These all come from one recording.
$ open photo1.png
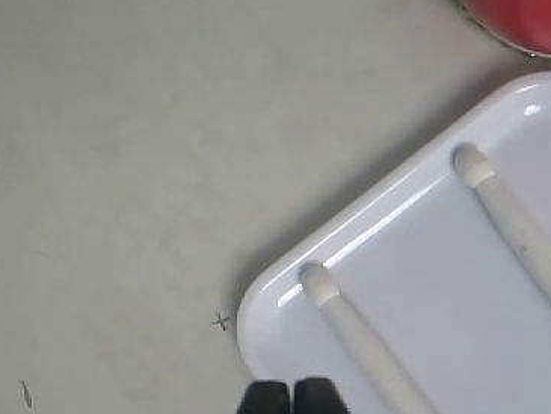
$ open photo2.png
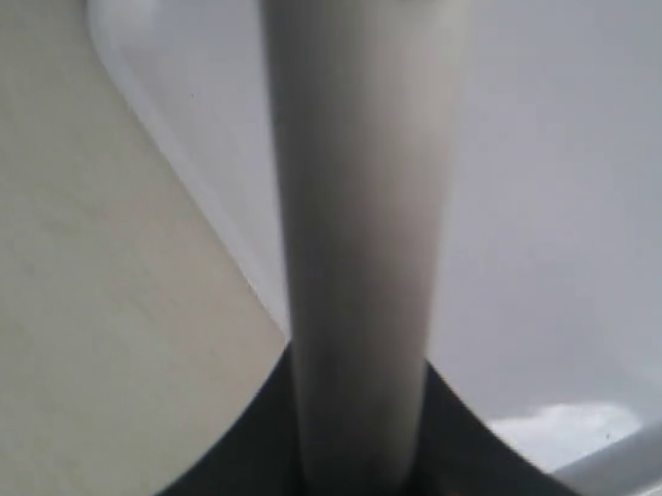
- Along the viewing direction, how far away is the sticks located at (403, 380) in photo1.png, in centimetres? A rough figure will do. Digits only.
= 32
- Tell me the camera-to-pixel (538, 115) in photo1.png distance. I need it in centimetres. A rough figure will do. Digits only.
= 34
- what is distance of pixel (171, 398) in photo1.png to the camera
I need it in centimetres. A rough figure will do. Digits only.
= 35
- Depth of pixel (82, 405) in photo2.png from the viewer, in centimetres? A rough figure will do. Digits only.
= 23
